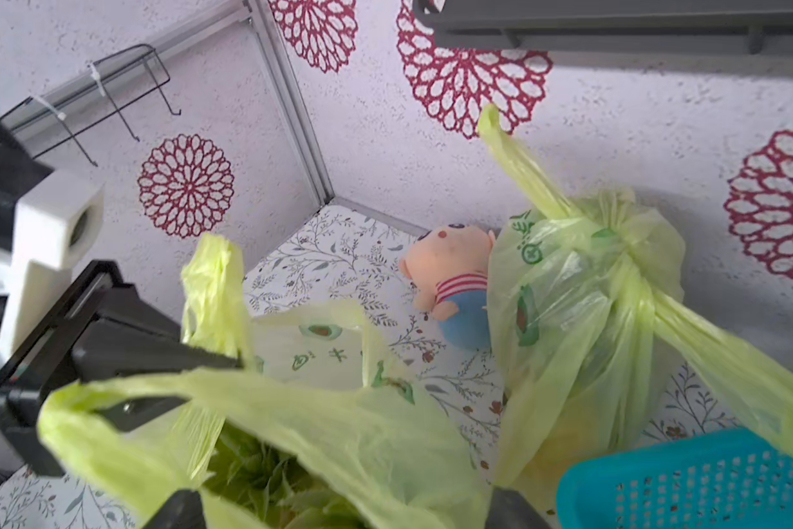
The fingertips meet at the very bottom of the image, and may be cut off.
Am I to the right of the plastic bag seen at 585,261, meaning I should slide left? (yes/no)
no
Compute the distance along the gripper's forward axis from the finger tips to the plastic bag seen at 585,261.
Looking down the gripper's axis, the fingertips are behind the plastic bag seen at 585,261 by 22.6 cm.
